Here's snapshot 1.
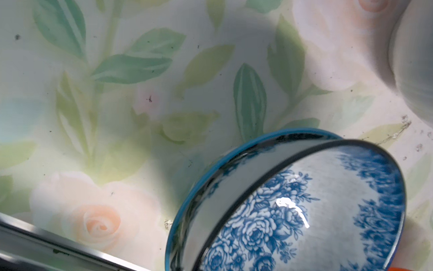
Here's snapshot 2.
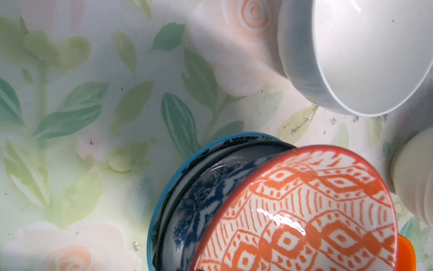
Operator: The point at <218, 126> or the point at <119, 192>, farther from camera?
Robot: point at <218, 126>
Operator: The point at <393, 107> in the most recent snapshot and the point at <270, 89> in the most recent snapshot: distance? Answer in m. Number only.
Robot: 0.084
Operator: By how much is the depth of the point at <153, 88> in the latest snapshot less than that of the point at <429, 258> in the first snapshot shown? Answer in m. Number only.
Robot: 0.104
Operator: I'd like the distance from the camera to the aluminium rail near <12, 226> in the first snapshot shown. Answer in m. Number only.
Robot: 0.130
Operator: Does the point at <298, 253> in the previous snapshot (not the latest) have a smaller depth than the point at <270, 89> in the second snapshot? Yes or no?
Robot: Yes
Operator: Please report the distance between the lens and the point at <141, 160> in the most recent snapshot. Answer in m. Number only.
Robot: 0.166
